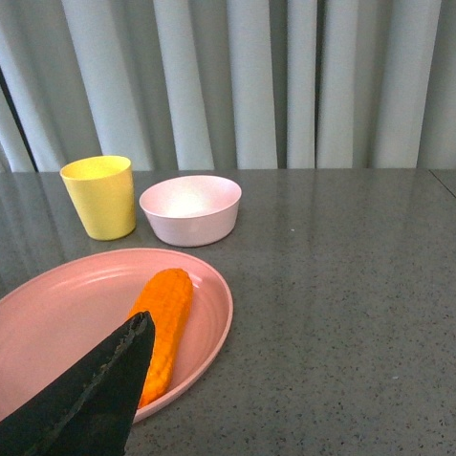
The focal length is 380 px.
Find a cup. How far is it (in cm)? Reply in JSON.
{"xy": [99, 196], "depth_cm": 41.5}
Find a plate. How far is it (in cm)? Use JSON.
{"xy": [46, 325], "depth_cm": 32.2}
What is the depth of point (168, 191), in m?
0.49
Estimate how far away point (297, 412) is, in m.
0.25
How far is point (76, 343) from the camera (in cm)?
30.5
